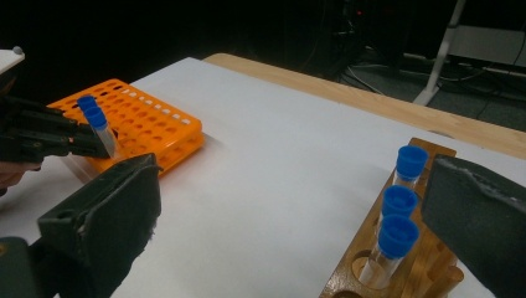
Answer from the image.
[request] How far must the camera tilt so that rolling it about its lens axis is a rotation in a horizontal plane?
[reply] 50°.
